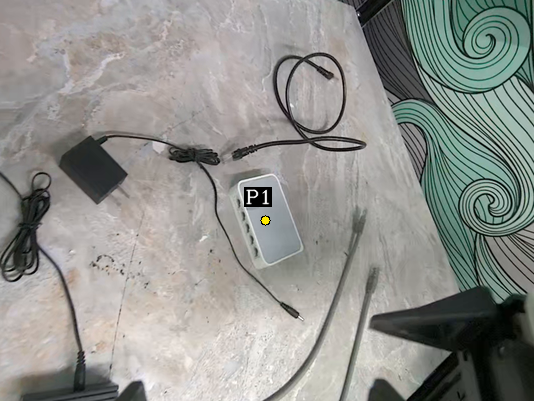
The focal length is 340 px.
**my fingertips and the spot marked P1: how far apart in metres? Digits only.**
0.326

